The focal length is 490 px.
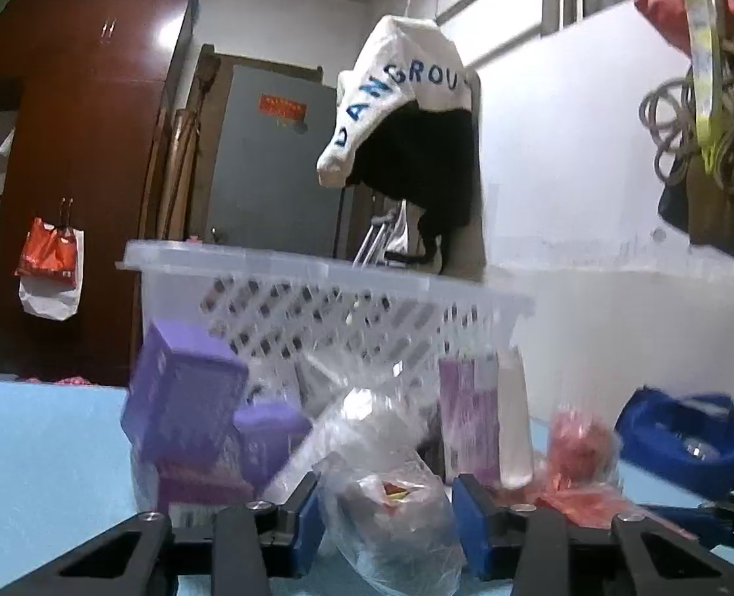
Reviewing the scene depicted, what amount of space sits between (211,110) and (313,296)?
2.74m

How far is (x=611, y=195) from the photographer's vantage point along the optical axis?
924mm

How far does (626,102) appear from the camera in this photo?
895 mm

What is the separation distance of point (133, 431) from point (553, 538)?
0.575 feet

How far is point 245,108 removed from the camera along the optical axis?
2.57 metres

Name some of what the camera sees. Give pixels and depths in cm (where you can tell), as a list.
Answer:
- wall (543, 148): 115.6 cm
- clear plastic bag (396, 532)
- white perforated basket (324, 295): 27.8 cm
- blue bag (686, 440)

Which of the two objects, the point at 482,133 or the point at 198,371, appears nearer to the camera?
the point at 198,371

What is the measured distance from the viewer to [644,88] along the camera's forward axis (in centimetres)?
84.8

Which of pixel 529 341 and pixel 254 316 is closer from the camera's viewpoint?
pixel 254 316

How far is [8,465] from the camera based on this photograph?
0.22 metres

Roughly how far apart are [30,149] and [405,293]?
245.3 cm

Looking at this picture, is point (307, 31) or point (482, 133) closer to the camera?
point (482, 133)

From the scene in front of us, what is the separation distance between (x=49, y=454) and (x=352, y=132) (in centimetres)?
113.2

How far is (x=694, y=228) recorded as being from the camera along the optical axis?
522mm

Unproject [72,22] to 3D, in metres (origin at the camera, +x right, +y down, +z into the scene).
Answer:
(-1.501, -1.491, 1.899)

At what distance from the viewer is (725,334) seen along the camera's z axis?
0.64m

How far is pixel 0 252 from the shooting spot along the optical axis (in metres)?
1.90

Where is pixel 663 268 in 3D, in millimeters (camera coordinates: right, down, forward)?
(535, -73, 778)
